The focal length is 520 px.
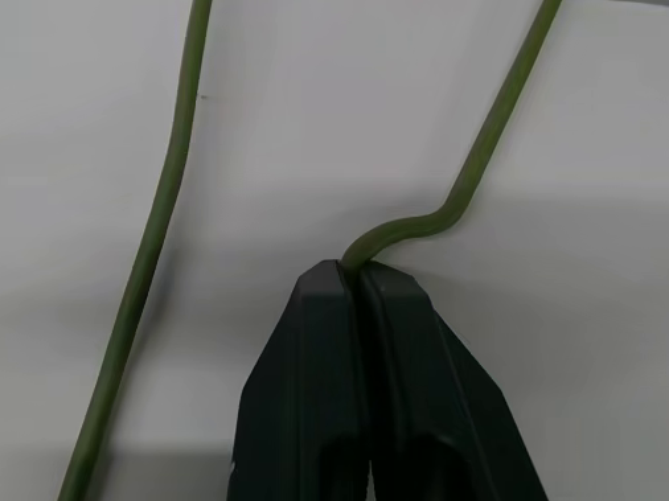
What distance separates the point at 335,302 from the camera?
0.249 ft

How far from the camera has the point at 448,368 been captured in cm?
6.9

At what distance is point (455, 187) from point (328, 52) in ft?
0.13

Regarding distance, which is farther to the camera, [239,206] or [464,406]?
[239,206]

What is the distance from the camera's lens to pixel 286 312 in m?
0.08

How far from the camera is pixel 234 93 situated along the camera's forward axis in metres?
0.10

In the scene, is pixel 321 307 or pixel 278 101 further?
pixel 278 101

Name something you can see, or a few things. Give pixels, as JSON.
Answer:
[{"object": "wire hanger", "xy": [501, 127]}]

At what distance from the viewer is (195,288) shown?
95 millimetres

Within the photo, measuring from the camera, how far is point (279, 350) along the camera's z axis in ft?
0.23

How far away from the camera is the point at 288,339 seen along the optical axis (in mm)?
71

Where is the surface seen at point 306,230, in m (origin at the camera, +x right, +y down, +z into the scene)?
(-0.006, -0.004, 0.101)

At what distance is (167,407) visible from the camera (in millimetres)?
89

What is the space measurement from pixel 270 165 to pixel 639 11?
0.09 metres

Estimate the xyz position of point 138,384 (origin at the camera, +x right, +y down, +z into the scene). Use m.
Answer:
(-0.034, 0.023, 0.089)

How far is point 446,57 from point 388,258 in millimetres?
46

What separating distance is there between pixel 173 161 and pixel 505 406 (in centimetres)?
7.0
